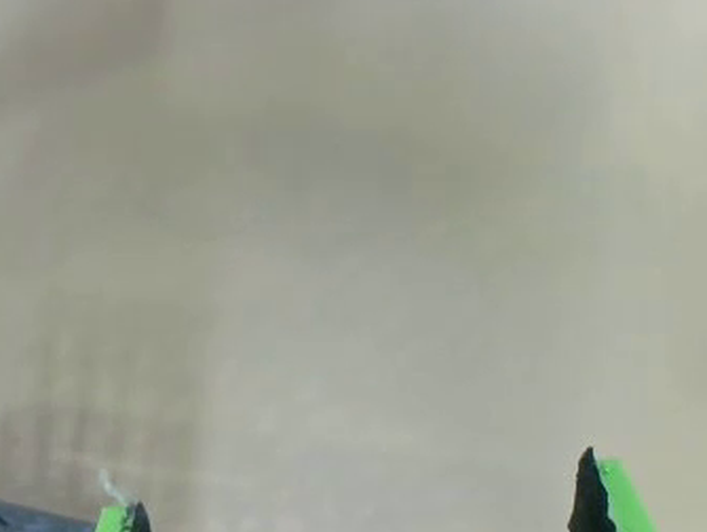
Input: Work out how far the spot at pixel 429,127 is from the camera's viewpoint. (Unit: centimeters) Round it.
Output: 30 centimeters.
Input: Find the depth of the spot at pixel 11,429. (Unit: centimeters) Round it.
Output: 30 centimeters.
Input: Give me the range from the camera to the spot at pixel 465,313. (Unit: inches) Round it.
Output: 12 inches.
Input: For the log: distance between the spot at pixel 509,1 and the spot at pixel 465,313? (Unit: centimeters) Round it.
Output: 13 centimeters.
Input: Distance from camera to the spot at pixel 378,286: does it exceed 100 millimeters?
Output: Yes.
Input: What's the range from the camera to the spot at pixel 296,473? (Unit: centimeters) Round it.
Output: 30 centimeters.
